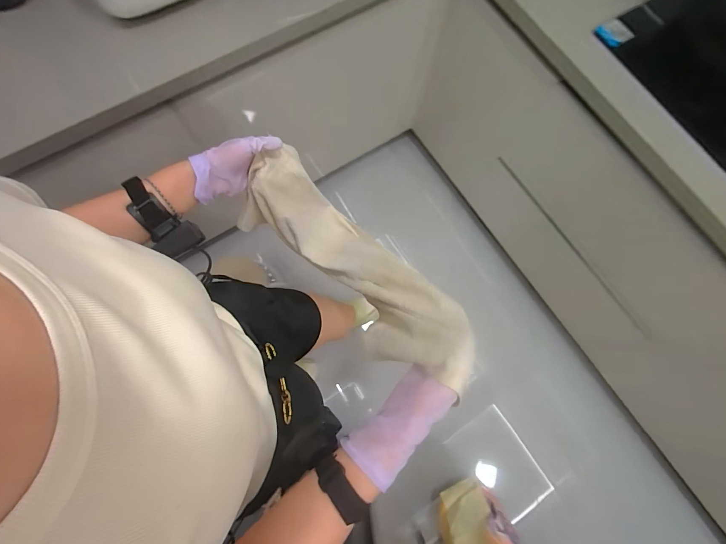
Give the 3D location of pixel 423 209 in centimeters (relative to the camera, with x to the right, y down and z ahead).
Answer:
(29.1, -30.3, 159.4)

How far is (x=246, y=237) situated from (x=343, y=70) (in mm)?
704

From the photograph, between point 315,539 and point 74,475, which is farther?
point 315,539

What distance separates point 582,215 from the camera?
1.066 meters

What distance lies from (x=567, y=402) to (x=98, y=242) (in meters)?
2.797

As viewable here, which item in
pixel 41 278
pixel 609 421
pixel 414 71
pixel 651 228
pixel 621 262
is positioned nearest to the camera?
pixel 41 278

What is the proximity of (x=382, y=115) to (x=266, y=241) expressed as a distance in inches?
27.50

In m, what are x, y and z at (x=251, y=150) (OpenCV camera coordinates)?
(-0.157, -0.170, 0.458)

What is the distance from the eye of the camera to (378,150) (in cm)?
148.6

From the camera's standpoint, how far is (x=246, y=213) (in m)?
0.561

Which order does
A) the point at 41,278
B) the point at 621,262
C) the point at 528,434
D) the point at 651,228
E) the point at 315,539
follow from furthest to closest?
the point at 528,434 > the point at 621,262 > the point at 651,228 > the point at 315,539 > the point at 41,278

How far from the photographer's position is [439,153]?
1.374 m

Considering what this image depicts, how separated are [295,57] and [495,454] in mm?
2772

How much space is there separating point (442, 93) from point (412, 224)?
62.7 centimetres

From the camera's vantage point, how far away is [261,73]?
1.225 meters

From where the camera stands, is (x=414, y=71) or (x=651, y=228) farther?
(x=414, y=71)

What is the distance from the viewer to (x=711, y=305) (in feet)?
2.861

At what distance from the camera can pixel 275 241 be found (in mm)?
1253

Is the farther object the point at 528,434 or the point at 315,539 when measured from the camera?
the point at 528,434

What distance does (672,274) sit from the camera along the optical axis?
3.021 ft

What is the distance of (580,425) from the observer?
7.183 ft

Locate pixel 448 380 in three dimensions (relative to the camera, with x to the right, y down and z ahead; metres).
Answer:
(0.085, 0.108, 0.329)

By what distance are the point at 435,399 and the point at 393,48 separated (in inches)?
44.95
